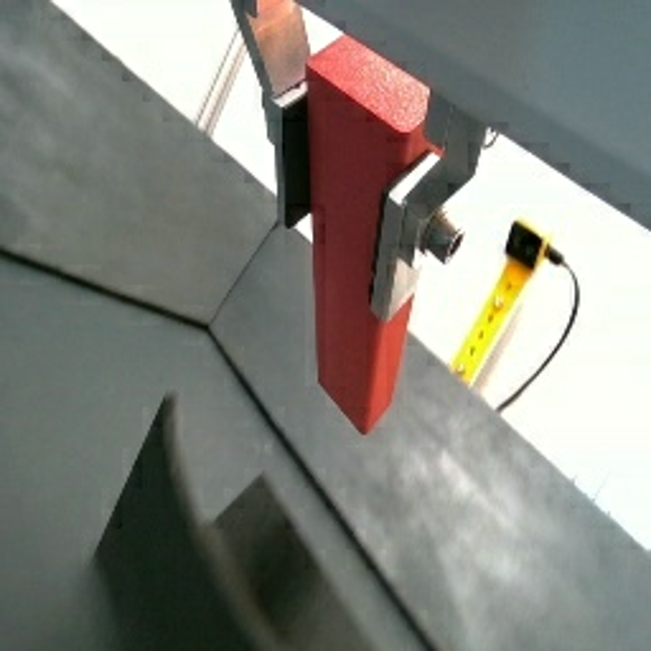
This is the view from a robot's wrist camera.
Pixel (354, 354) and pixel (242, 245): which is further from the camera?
pixel (242, 245)
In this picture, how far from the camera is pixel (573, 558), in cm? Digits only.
35.2
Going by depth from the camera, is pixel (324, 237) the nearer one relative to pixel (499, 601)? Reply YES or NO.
YES.
